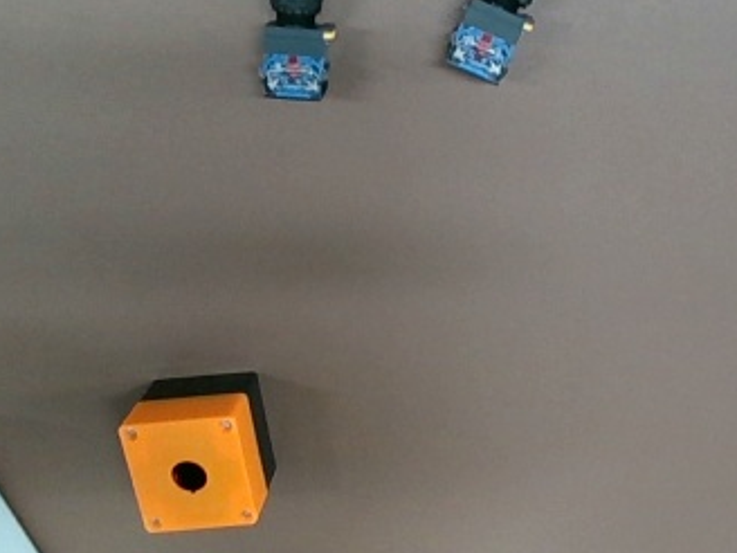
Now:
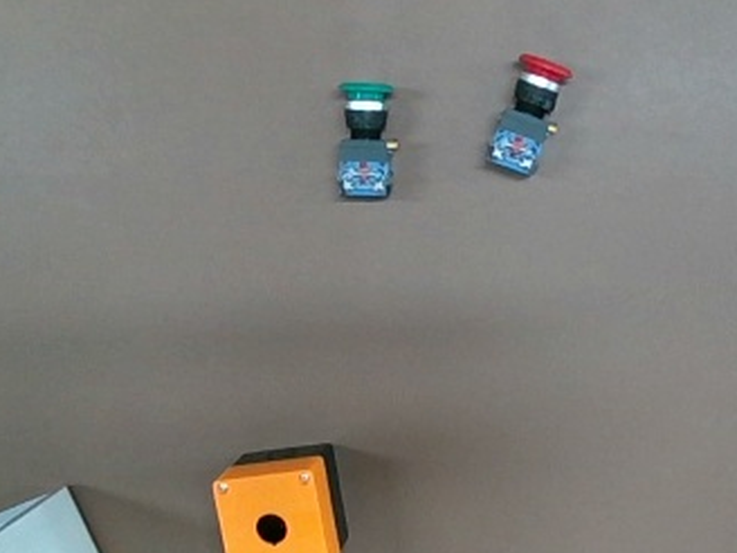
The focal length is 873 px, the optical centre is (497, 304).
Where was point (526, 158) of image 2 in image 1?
[495, 62]
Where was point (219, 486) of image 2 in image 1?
[126, 430]
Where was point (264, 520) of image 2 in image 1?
[180, 467]
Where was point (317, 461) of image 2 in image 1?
[241, 402]
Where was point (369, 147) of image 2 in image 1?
[300, 37]
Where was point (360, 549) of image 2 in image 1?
[287, 482]
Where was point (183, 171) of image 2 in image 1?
[63, 48]
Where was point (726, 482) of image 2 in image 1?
[689, 425]
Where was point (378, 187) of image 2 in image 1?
[311, 88]
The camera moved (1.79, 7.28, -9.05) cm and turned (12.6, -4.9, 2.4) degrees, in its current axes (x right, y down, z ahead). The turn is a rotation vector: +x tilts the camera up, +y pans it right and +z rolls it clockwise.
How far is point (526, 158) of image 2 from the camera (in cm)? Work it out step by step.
Match in image 1: (495, 62)
Lens distortion: small
With the camera's turn undone = (495, 62) rotated by (-12.6, 4.9, -2.4) degrees = (563, 258)
Parallax in y = 258 − 158 = 100 px
Pixels from centre = 258 − 304 = -46 px
Depth = (focal length × move down − pixels from centre × move ahead) ÷ parallax = (873 × 7.28 − (-46) × (-9.05)) ÷ 100 = (6355.44 − 416.3) ÷ 100 = 5939.14 ÷ 100 = 59.4 cm
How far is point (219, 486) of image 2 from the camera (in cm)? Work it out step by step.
Match in image 1: (126, 430)
Lens distortion: small
With the camera's turn undone = (126, 430) rotated by (-12.6, 4.9, -2.4) degrees = (202, 643)
Parallax in y = 643 − 486 = 157 px
Pixels from centre = 643 − 304 = 339 px
Depth = (focal length × move down − pixels from centre × move ahead) ÷ parallax = (873 × 7.28 − 339 × (-9.05)) ÷ 157 = (6355.44 − (-3067.95)) ÷ 157 = 9423.39 ÷ 157 = 60.0 cm
